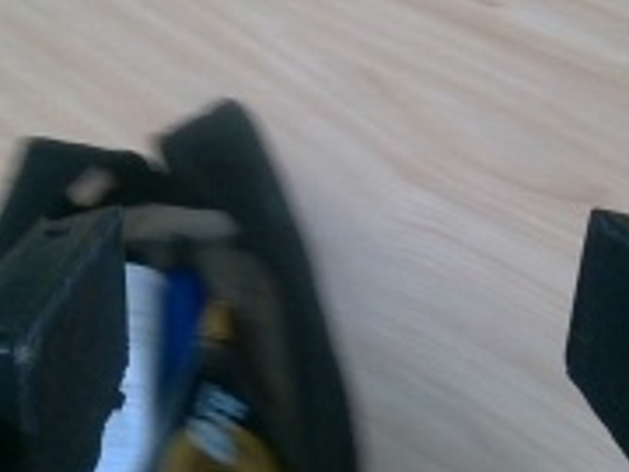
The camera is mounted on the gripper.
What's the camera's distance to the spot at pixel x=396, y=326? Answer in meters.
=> 0.231
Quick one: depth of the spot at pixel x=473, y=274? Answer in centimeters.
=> 23.8
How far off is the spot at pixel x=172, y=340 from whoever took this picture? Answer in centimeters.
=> 20.4
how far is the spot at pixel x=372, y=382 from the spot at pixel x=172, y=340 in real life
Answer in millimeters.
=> 59
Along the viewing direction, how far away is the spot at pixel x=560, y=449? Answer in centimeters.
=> 20.9
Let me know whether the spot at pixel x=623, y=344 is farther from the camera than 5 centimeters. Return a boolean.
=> true
